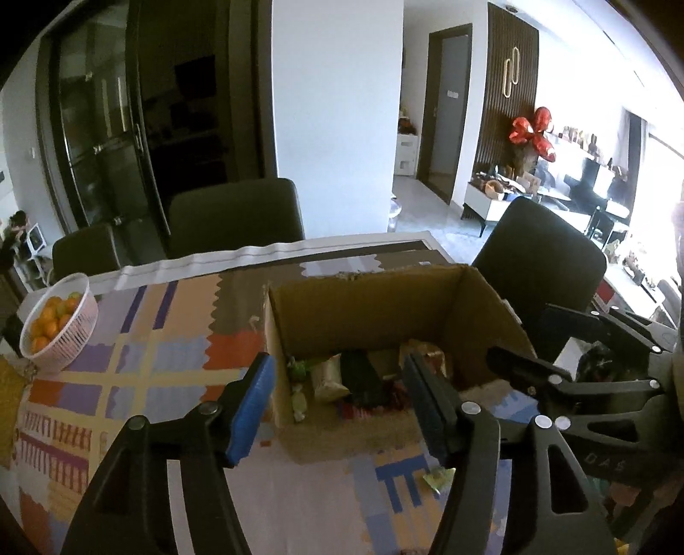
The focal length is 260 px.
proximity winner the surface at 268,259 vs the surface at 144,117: The surface at 268,259.
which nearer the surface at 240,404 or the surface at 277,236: The surface at 240,404.
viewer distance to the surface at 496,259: 27.4 inches.
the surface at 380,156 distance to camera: 47.3 inches.
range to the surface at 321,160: 45.9 inches.
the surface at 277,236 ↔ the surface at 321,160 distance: 27.6 inches.
